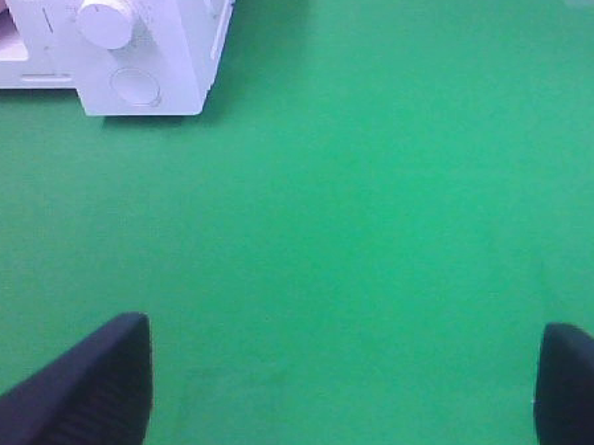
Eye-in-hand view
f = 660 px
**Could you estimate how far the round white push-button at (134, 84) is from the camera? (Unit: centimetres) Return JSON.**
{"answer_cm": 49.6}

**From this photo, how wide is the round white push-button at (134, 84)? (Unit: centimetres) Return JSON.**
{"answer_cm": 3.5}

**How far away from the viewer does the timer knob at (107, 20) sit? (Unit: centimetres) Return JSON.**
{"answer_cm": 44.0}

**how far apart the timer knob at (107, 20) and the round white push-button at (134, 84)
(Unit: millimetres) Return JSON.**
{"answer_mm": 65}

